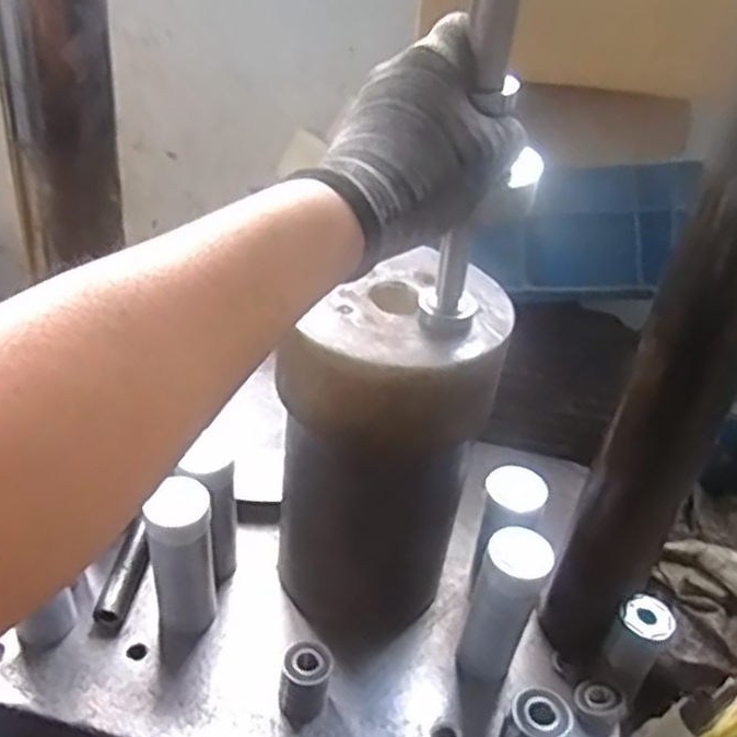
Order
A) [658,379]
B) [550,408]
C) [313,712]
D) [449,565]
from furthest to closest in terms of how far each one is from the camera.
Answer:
[550,408] → [449,565] → [313,712] → [658,379]

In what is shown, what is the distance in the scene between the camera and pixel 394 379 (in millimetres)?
484

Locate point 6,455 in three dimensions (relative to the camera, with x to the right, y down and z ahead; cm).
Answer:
(-10.6, 2.6, 24.6)

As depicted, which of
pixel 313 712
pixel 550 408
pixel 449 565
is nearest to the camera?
pixel 313 712

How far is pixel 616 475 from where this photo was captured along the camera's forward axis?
1.816ft

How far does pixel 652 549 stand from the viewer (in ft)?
1.879

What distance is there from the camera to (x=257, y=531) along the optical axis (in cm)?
69.5

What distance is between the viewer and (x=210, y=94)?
3.716ft

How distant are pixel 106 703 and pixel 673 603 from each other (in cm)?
51.2

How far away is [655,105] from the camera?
74.2 centimetres

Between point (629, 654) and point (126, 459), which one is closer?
point (126, 459)

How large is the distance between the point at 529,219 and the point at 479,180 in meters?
0.376

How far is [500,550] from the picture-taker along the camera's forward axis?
0.551m

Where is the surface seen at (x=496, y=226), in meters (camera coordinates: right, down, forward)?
(0.116, -0.127, 0.768)

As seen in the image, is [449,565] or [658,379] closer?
[658,379]

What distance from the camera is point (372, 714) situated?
22.93 inches

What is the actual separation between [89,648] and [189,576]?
9.1 cm

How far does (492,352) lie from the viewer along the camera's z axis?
1.645 ft

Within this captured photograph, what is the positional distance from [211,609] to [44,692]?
12.4 centimetres

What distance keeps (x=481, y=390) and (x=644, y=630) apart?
0.222 meters

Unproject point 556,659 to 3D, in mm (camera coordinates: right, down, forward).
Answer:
(142, 220, 630)

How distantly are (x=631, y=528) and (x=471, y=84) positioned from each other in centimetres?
31.0

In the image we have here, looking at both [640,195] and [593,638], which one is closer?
[593,638]
